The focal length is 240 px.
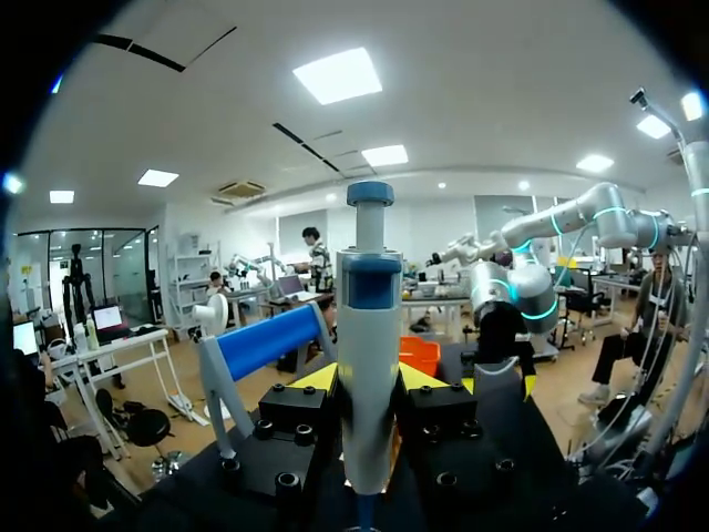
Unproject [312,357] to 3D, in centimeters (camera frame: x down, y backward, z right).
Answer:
(94.4, -261.6, -62.4)

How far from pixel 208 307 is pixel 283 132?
200.7 cm

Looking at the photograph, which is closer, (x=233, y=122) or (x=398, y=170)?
(x=233, y=122)

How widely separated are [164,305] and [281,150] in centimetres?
362.8

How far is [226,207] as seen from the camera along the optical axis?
4.594 meters

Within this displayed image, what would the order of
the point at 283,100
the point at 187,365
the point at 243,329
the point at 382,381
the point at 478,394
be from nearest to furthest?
the point at 382,381
the point at 243,329
the point at 478,394
the point at 283,100
the point at 187,365

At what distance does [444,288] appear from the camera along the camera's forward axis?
2094mm

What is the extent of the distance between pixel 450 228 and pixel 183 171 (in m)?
5.299

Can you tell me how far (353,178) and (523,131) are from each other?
2.973 metres

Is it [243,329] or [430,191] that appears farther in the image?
[430,191]

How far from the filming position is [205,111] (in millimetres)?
1388

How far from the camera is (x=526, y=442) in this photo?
0.290 metres

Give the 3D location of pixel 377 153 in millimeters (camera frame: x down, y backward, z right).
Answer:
(-1714, -2938, 155)

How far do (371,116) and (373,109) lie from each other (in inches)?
6.06

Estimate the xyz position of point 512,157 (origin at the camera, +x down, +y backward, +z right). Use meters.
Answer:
(-1.926, -2.897, 2.358)

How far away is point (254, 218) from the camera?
5.701 metres

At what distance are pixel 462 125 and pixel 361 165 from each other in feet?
5.908

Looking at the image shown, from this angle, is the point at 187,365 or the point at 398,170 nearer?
the point at 187,365

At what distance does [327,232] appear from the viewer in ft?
19.339

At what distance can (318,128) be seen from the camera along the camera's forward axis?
2.226 meters

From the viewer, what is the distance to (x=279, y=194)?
14.351 ft

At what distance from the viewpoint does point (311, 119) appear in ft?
6.633

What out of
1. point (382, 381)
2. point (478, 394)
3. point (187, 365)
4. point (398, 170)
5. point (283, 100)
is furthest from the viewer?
point (398, 170)
